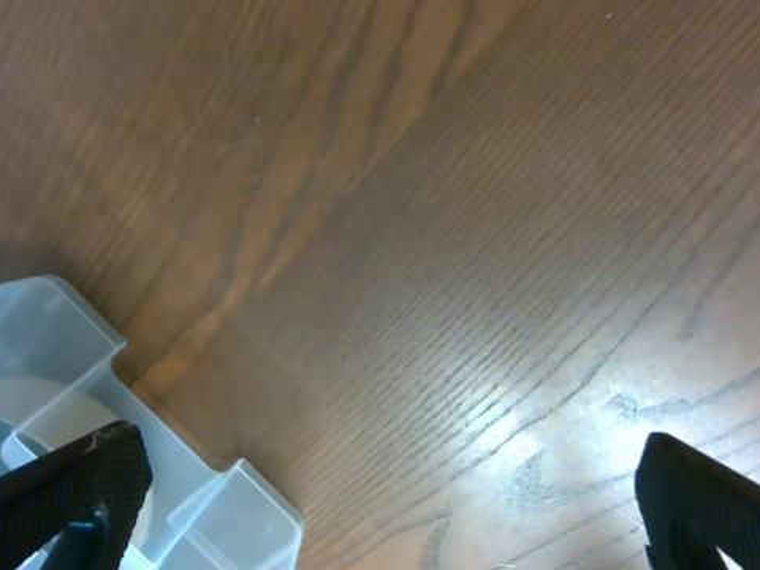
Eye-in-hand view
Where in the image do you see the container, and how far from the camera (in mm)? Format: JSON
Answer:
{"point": [43, 349], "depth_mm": 318}
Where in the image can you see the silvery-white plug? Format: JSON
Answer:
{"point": null}
